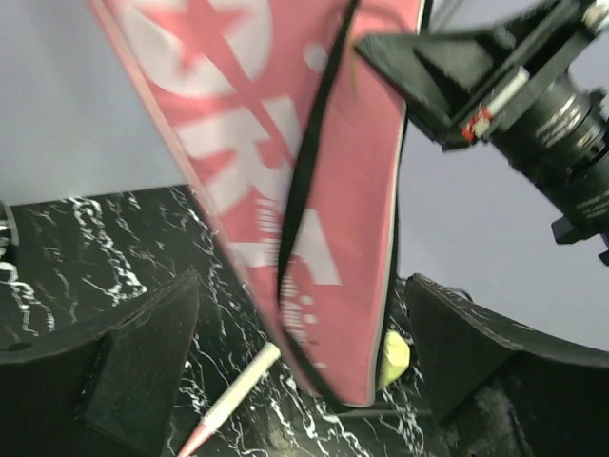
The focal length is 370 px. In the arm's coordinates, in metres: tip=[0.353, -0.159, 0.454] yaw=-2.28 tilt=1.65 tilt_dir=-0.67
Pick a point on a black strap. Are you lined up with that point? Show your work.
Black strap: pixel (309, 147)
Where the gripper would land if lowered vertically: below the image
Offset right in the image ≈ 0.015 m
Offset up in the image ≈ 0.141 m
Image right, in the arm's axes = (cos(yaw), sin(yaw)) = (cos(-2.28), sin(-2.28)) = (-0.651, -0.759)
Image up, in the arm's axes = (-sin(yaw), cos(yaw)) = (0.759, -0.651)
Move = offset right · image right + offset up · image up = 0.015 · (-0.651, -0.759) + 0.141 · (0.759, -0.651) = (0.097, -0.103) m
New position = tip + move = (0.353, -0.159) + (0.097, -0.103) = (0.450, -0.262) m
Distance to move = √(0.097² + (-0.103)²) = 0.141 m
Lined up (within 0.02 m)? 0.141 ≥ 0.02, so no
